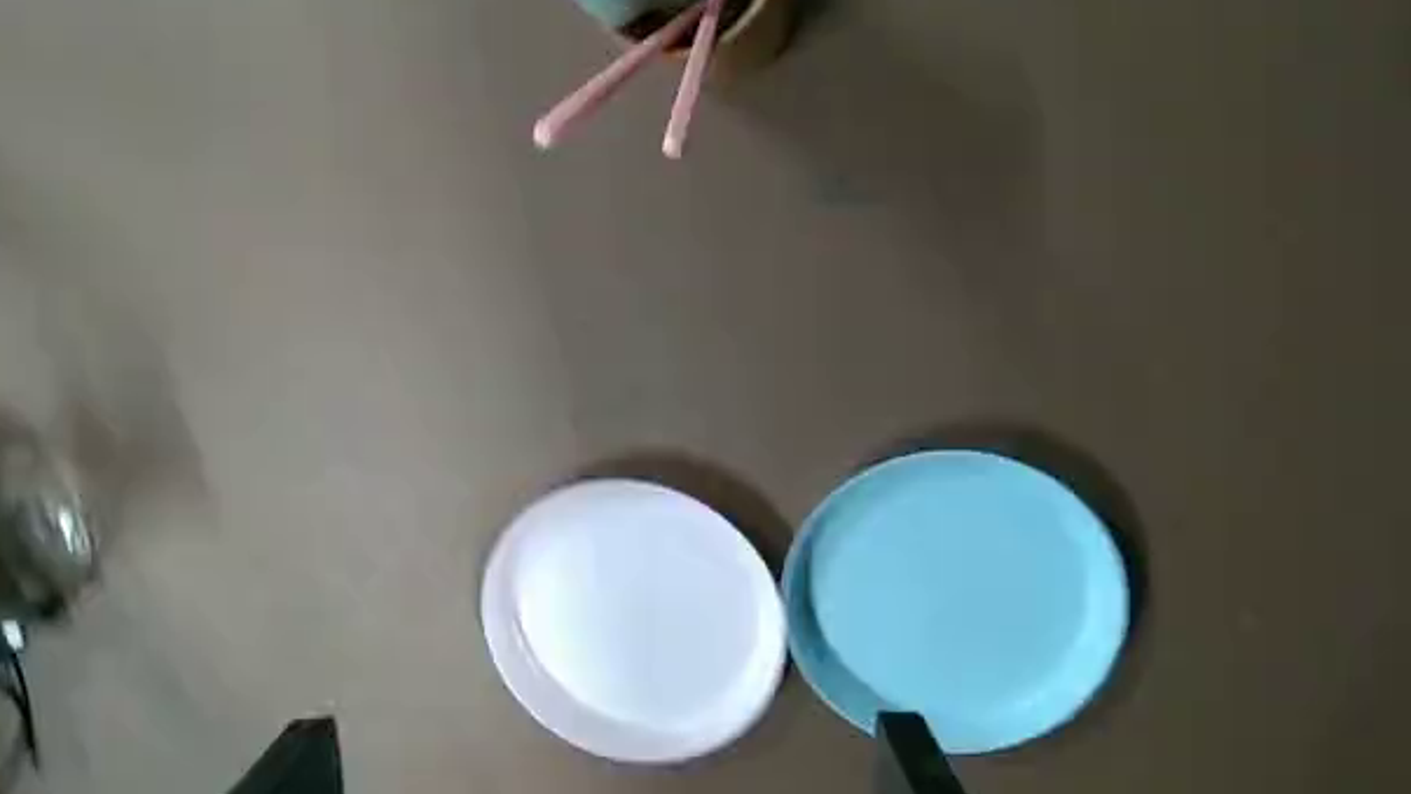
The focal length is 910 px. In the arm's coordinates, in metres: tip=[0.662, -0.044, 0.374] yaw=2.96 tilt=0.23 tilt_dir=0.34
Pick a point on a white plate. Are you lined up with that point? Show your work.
White plate: at (632, 621)
Where the gripper would land: (779, 356)
Error right in the picture ≈ -0.086 m
Error up in the picture ≈ -0.167 m
Picture right, in the arm's axes = (cos(yaw), sin(yaw)) = (cos(2.96), sin(2.96)) = (-0.984, 0.181)
Picture up, in the arm's axes = (-sin(yaw), cos(yaw)) = (-0.181, -0.984)
Move = error right × picture right + error up × picture up = -0.086 × (-0.984, 0.181) + (-0.167) × (-0.181, -0.984) = (0.115, 0.149) m
Target = tip + move = (0.662, -0.044) + (0.115, 0.149) = (0.777, 0.105) m
Distance to move = √(0.115² + 0.149²) = 0.188 m
Lined up (within 0.02 m)? 0.188 ≥ 0.02, so no
